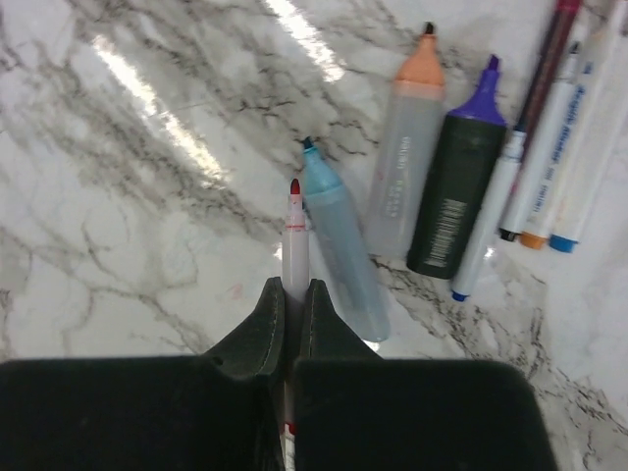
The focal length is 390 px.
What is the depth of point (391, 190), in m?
0.174
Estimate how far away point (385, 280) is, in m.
0.200
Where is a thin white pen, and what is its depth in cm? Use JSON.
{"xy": [506, 167], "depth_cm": 16.3}
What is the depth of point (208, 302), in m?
0.214
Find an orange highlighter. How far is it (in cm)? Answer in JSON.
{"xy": [415, 107], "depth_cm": 16.4}
